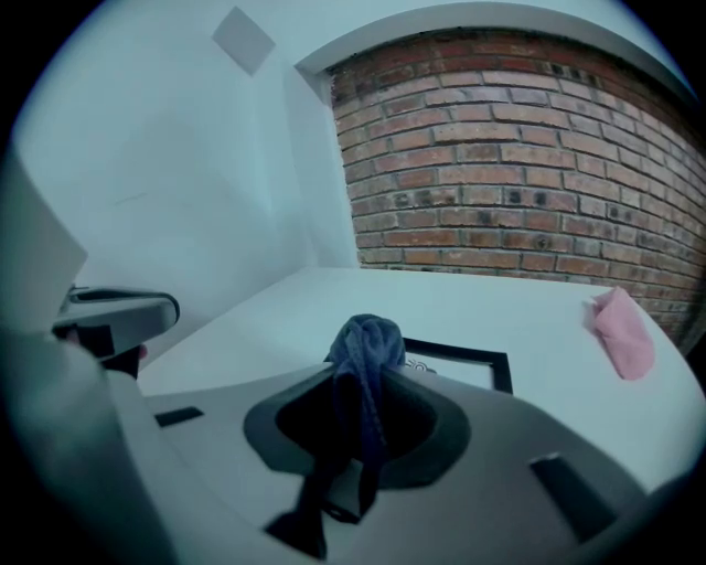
How far off is point (450, 151) from whoever took this picture?

about 14 inches

How far does point (359, 348) lie from the point of view of this shot?

about 4 inches

farther from camera: point (468, 374) or point (222, 333)?

point (222, 333)

